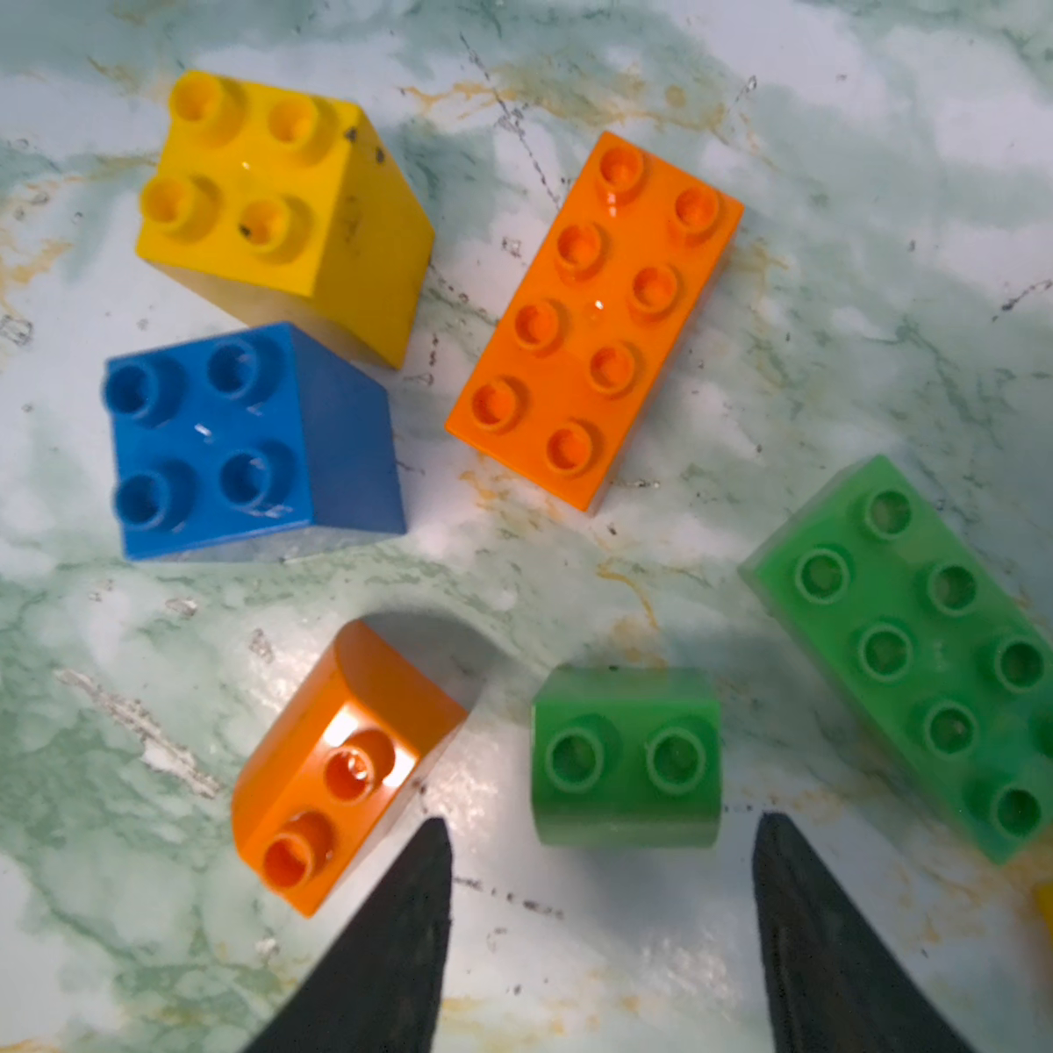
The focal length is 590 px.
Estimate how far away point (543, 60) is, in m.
0.139
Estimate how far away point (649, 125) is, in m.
0.136
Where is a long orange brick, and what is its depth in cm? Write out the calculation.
Position in the image: (581, 345)
Opposite edges: (515, 471), (676, 168)
Size in the image = sqrt((676 - 515)^2 + (471 - 168)^2) = 343 px
Real size ≈ 6.3 cm
Depth = focal length * real size / size in the image = 590 * 6.3 / 343 = 10.8 cm
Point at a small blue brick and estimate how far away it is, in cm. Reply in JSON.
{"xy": [247, 422], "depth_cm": 9.5}
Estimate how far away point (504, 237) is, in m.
0.136
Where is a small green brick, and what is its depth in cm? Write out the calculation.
Position in the image: (879, 590)
Opposite edges: (866, 716), (1006, 596)
Size in the image = sqrt((1006 - 866)^2 + (716 - 596)^2) = 184 px
Real size ≈ 3.2 cm
Depth = focal length * real size / size in the image = 590 * 3.2 / 184 = 10.3 cm
